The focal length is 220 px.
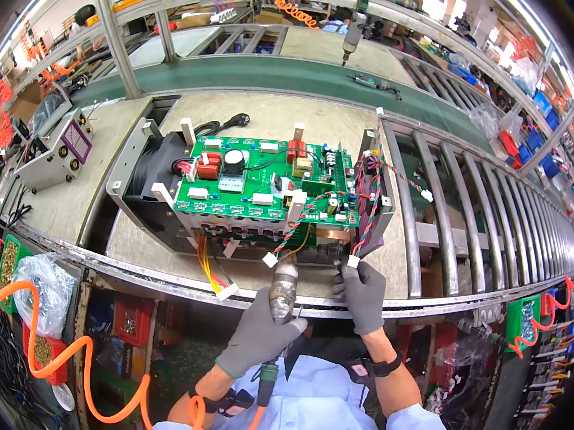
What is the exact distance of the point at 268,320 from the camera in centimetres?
28.9

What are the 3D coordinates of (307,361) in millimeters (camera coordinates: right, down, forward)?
(55, 361, 457)

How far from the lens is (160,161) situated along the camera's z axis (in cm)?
25.9

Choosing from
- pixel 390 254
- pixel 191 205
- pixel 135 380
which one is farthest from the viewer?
pixel 135 380

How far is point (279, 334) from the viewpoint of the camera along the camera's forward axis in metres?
0.270

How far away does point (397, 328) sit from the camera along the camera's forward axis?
108.4 centimetres

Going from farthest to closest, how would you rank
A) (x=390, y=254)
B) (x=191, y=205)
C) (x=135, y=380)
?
(x=135, y=380) > (x=390, y=254) > (x=191, y=205)

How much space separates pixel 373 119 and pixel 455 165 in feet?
1.277

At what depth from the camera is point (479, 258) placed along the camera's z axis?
495mm

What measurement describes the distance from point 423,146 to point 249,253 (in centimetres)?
70.8

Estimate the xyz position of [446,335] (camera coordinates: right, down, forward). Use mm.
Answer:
(714, 522, 669)

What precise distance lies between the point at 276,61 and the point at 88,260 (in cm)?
95.3

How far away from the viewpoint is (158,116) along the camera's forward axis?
30.94 inches

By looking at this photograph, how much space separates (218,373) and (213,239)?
227mm

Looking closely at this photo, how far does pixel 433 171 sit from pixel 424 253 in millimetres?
576

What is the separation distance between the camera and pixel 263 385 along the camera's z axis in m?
0.254

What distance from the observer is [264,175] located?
0.282 meters

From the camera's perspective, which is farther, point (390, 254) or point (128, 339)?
point (128, 339)

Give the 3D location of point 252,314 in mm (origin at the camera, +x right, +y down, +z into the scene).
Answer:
(-49, 145, 296)

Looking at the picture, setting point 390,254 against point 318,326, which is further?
point 318,326

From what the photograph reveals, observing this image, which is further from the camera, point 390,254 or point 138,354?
point 138,354

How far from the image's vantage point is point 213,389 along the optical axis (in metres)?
0.233

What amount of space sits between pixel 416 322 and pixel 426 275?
269mm
